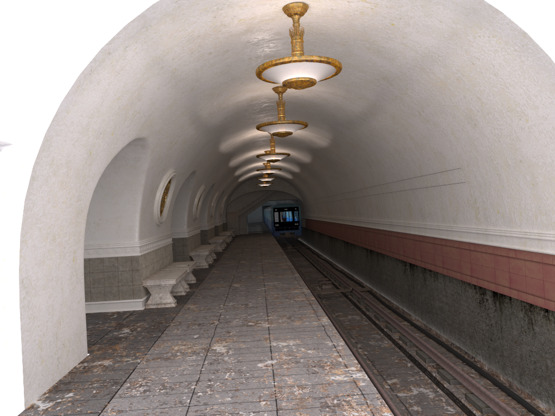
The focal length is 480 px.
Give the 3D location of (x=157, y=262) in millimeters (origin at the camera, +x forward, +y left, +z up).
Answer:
(10117, 2527, -1158)

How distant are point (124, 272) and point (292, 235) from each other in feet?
92.8

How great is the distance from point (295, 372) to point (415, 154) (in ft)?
18.3

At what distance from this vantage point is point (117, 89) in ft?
17.2

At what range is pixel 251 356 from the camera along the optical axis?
5497 millimetres

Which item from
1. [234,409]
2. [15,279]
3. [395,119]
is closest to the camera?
[234,409]

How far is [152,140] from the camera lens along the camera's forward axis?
25.2ft

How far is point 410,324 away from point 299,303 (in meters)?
3.41

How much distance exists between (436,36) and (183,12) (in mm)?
2860

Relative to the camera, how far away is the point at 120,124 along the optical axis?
5.97 meters

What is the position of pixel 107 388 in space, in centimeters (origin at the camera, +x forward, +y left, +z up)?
(472, 167, -177)

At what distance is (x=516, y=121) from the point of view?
18.5ft

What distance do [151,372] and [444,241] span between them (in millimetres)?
5960

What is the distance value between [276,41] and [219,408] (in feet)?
15.8

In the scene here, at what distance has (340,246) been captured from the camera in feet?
68.1

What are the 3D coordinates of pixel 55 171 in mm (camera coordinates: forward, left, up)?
(4783, 2209, 364)

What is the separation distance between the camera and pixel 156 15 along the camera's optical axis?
15.0 feet

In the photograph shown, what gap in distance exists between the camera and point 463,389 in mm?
6835

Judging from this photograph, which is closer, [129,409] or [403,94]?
[129,409]

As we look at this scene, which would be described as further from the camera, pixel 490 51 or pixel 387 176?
pixel 387 176

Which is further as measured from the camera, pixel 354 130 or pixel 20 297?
pixel 354 130

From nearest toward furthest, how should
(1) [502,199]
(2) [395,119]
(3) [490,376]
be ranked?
(1) [502,199]
(3) [490,376]
(2) [395,119]

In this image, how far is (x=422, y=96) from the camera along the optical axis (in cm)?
718
